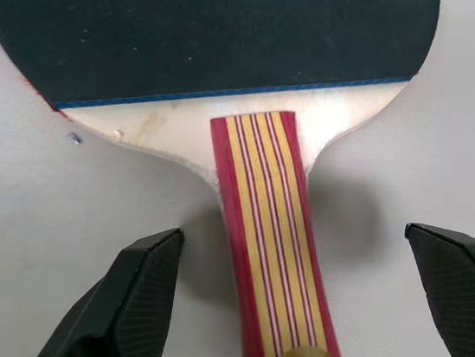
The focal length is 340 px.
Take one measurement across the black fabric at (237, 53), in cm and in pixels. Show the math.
True span ≈ 13.4 cm
Endpoints: (8, 53), (426, 53)
Span in the image = 426 - 8 = 418 px
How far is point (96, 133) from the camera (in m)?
0.102
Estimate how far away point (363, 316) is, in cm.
11.4
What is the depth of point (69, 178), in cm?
10.4
